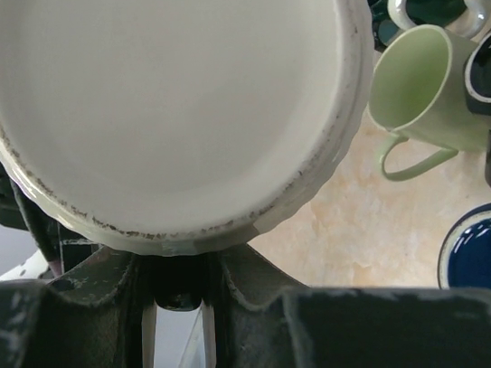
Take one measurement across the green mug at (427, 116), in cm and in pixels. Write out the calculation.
Actual size: about 12.0 cm
Edge pixels: (415, 27), (434, 166)
Apparent size = sqrt((434 - 415)^2 + (166 - 27)^2) = 140 px
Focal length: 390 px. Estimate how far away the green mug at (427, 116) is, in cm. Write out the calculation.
Depth = focal length * actual size / apparent size = 390 * 12.0 / 140 = 33.4 cm
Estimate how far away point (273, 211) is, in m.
0.077
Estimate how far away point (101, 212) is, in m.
0.077
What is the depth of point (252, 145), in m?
0.079
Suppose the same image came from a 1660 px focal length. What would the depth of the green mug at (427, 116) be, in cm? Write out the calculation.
Depth = focal length * actual size / apparent size = 1660 * 12.0 / 140 = 142.3 cm
